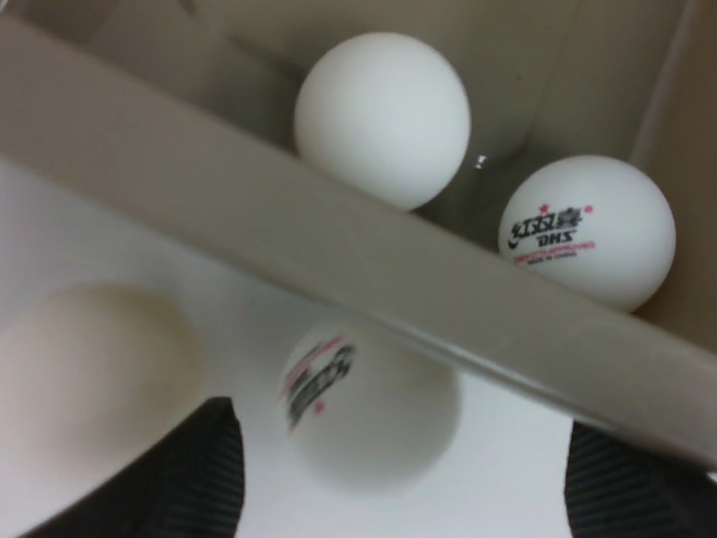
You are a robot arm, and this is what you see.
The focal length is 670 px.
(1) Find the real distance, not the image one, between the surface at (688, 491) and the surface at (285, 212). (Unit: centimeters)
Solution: Approximately 6.1 cm
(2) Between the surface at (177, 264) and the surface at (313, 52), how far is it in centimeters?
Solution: Approximately 7.0 cm
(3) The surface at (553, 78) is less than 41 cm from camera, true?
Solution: Yes
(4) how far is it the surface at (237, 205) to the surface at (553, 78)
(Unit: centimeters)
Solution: Approximately 14.4 cm
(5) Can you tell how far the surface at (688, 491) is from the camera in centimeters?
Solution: Approximately 8.2 cm
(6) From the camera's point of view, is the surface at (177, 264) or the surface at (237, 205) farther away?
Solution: The surface at (177, 264)
